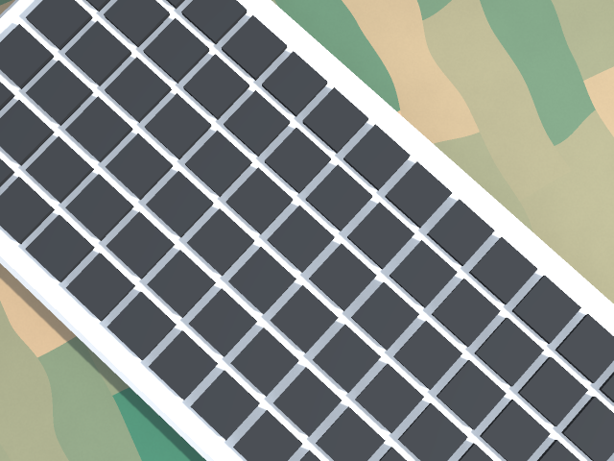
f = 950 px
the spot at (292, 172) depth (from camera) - 0.320 metres
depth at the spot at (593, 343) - 0.313 metres
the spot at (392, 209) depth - 0.322 metres
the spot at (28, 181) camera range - 0.322 metres
